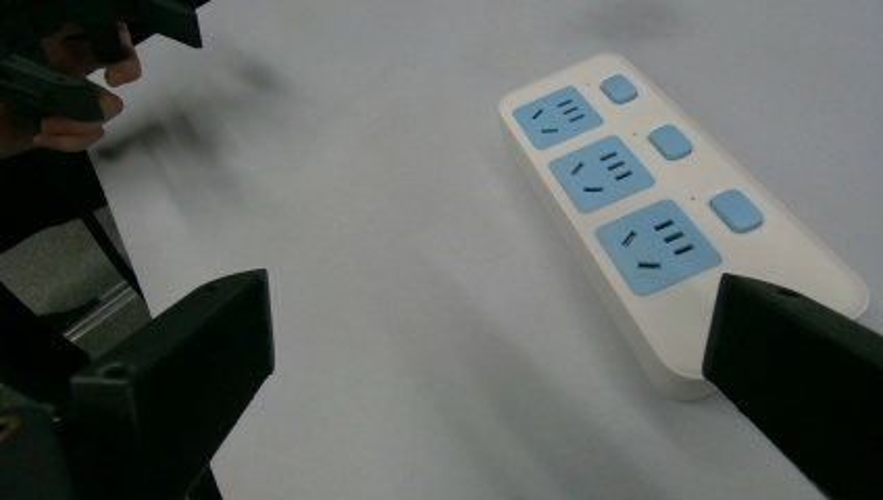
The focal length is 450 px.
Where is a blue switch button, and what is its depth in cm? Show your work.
Location: (738, 211)
Endpoints: (720, 194), (754, 228)
Size in the image = sqrt((754 - 720)**2 + (228 - 194)**2) = 48 px
Actual size ~ 1.7 cm
Depth = focal length * actual size / size in the image = 450 * 1.7 / 48 = 15.9 cm
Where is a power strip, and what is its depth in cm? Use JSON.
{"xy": [667, 217], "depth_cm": 17.3}
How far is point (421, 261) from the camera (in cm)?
23.2
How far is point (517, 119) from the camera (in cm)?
22.4
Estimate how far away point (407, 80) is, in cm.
31.6
